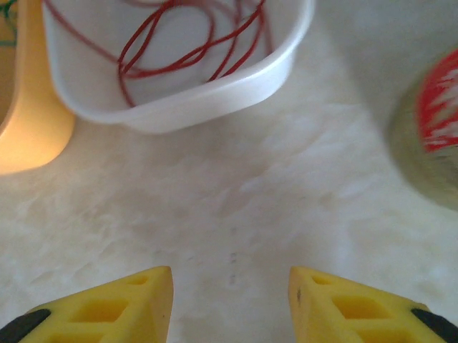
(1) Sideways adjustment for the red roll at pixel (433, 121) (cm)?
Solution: Right 10.8 cm
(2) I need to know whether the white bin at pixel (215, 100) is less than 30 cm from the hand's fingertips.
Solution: Yes
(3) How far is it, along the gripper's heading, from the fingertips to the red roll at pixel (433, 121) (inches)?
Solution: About 3.0 in
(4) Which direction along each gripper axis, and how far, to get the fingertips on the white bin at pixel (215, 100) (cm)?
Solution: Left 0.9 cm; up 3.9 cm; forward 10.3 cm
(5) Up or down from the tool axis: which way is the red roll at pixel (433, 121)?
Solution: Up
